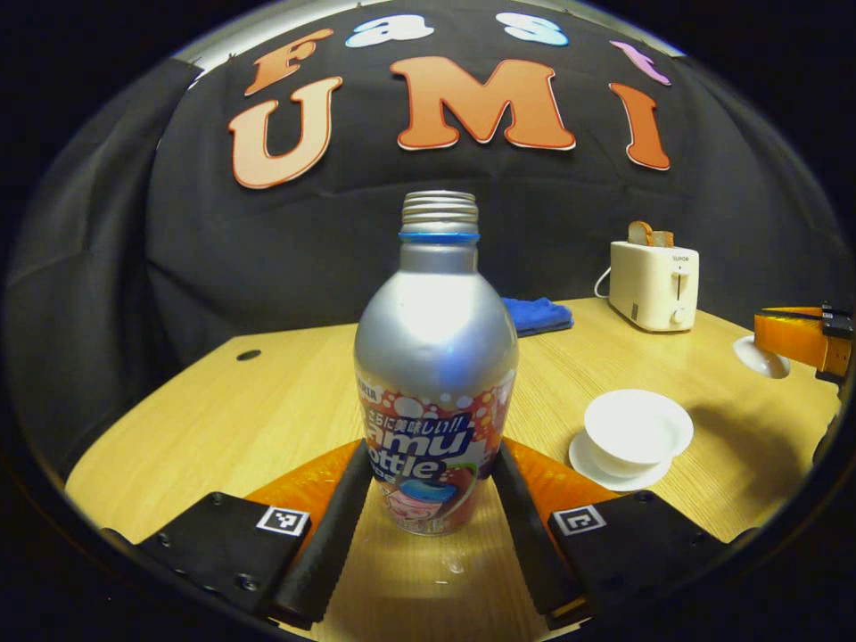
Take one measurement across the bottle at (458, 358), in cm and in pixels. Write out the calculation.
Real span ≈ 5.4 cm
Edges: (356, 373), (518, 350)
Apparent span = √((518 - 356)² + (373 - 350)²) = 164 px
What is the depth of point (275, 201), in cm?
48.0
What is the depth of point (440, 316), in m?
0.082
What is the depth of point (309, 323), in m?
0.611
